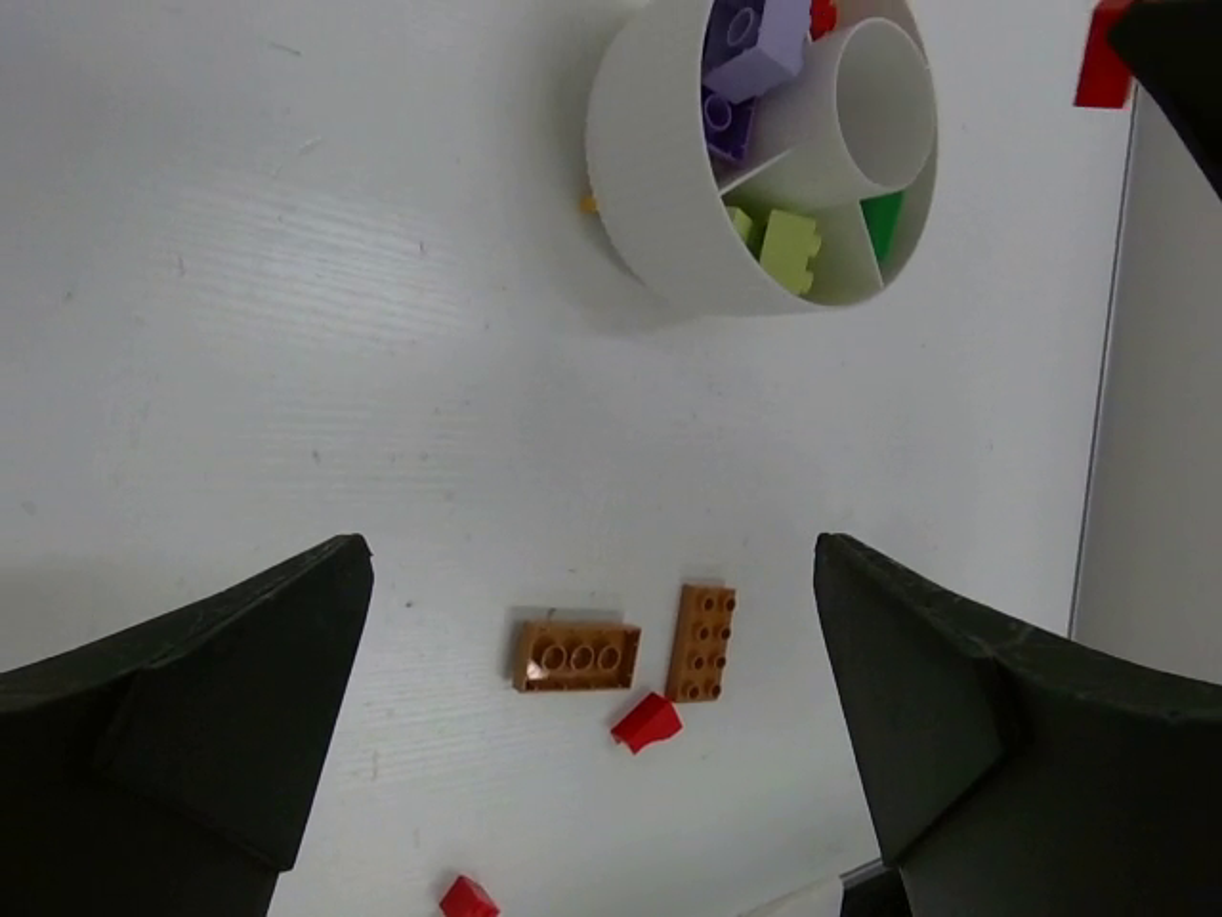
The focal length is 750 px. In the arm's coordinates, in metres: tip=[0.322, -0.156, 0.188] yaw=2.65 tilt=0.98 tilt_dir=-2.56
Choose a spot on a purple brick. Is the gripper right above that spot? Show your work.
Purple brick: at (757, 37)
Where the gripper would land: (344, 486)
Offset right in the image: about 0.106 m
Offset up in the image: about 0.151 m
Image right, in the arm's axes = (cos(yaw), sin(yaw)) = (cos(2.65), sin(2.65)) = (-0.882, 0.472)
Image up, in the arm's axes = (-sin(yaw), cos(yaw)) = (-0.472, -0.882)
Move = offset right * image right + offset up * image up = 0.106 * (-0.882, 0.472) + 0.151 * (-0.472, -0.882) = (-0.165, -0.083) m
Goal = tip + move = (0.322, -0.156) + (-0.165, -0.083) = (0.157, -0.239) m
Length of the move = sqrt((-0.165)^2 + (-0.083)^2) = 0.185 m
Lined up (within 0.02 m)? 0.185 >= 0.02, so no
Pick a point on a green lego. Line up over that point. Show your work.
Green lego: at (791, 239)
Where the gripper would land: (344, 486)
Offset right in the image: about 0.156 m
Offset up in the image: about 0.097 m
Image right, in the arm's axes = (cos(yaw), sin(yaw)) = (cos(2.65), sin(2.65)) = (-0.882, 0.472)
Image up, in the arm's axes = (-sin(yaw), cos(yaw)) = (-0.472, -0.882)
Move = offset right * image right + offset up * image up = 0.156 * (-0.882, 0.472) + 0.097 * (-0.472, -0.882) = (-0.183, -0.012) m
Goal = tip + move = (0.322, -0.156) + (-0.183, -0.012) = (0.139, -0.168) m
Length of the move = sqrt((-0.183)^2 + (-0.012)^2) = 0.183 m
Lined up before the move (within 0.02 m)? 0.183 >= 0.02, so no
